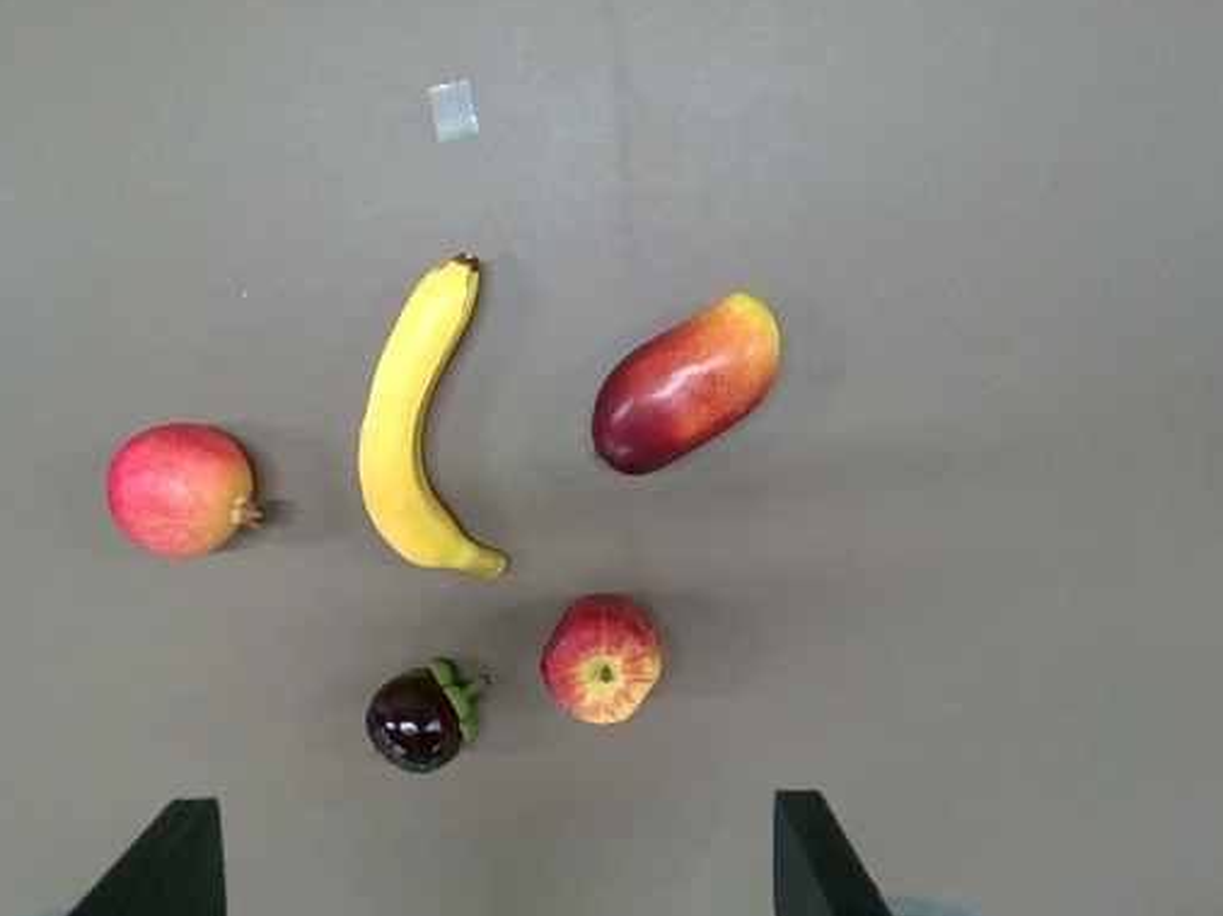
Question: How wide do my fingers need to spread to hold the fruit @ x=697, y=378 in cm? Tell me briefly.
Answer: Measured across, the fruit @ x=697, y=378 comes to 6.3 cm.

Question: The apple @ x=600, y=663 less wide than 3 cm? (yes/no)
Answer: no

